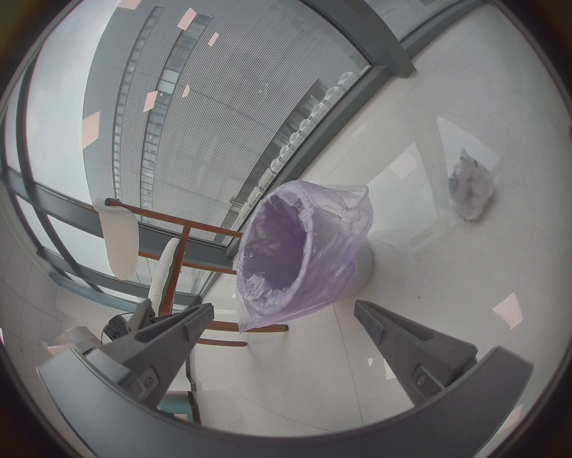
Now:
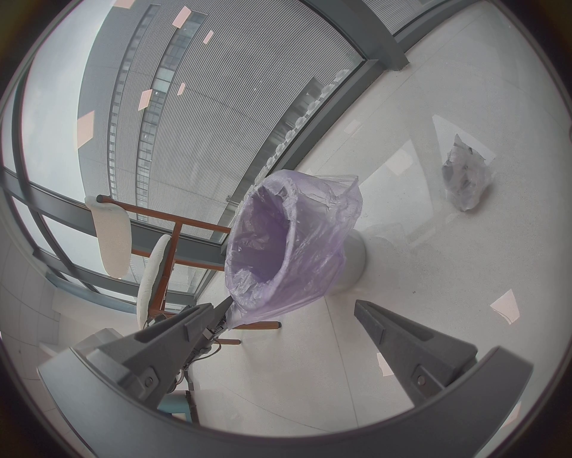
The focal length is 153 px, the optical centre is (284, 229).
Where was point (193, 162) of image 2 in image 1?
[198, 164]
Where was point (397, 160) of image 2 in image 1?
[404, 167]
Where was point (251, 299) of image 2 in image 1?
[267, 305]
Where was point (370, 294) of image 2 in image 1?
[375, 298]
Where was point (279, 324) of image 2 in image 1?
[286, 327]
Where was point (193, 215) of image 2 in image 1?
[197, 215]
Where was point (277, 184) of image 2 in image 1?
[292, 195]
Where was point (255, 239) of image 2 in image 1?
[266, 246]
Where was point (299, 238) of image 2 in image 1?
[316, 249]
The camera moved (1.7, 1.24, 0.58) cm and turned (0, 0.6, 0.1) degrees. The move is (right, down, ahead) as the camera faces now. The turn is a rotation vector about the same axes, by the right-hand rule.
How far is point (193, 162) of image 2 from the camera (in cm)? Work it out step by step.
Same point in image 1: (198, 164)
Lens distortion: too large to triangulate
Depth: about 64.6 cm
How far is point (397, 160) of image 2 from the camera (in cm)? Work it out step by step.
Same point in image 1: (404, 167)
Lens distortion: too large to triangulate
Depth: about 29.6 cm
